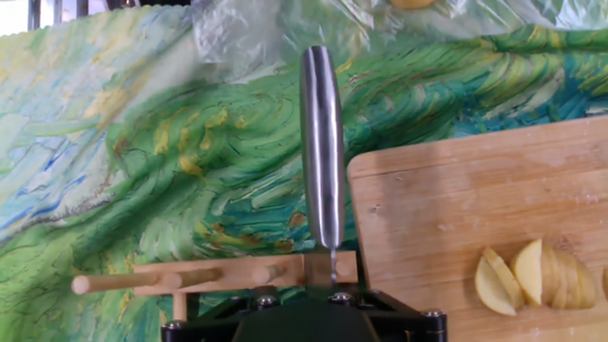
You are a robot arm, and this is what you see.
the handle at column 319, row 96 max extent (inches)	4.8
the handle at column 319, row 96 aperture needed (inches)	0.9
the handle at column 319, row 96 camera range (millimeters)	248
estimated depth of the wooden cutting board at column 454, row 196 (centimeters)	30.0
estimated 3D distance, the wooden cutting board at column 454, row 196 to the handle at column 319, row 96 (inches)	4.9
